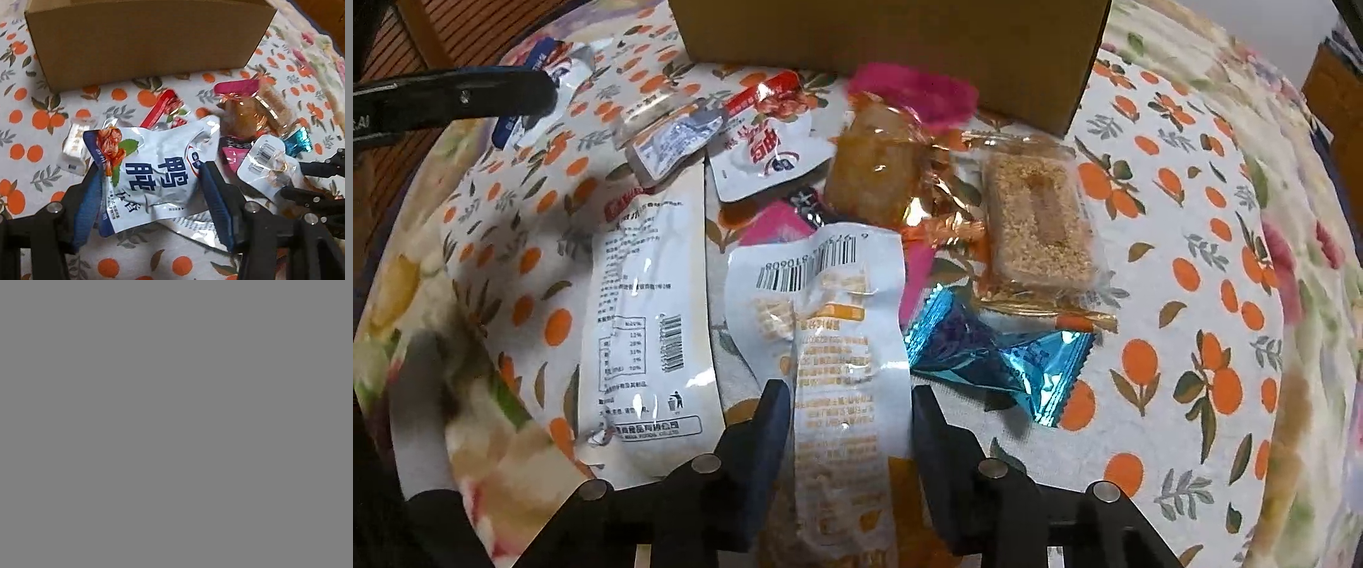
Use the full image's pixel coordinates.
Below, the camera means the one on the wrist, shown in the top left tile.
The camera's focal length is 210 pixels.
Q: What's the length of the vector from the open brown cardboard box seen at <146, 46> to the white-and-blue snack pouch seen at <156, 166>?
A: approx. 15.9 centimeters
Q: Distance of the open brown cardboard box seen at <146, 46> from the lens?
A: approx. 22.1 centimeters
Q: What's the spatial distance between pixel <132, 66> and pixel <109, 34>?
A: approx. 6.3 centimeters
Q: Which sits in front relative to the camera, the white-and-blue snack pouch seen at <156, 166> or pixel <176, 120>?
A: the white-and-blue snack pouch seen at <156, 166>
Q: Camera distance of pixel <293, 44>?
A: approx. 46.9 centimeters
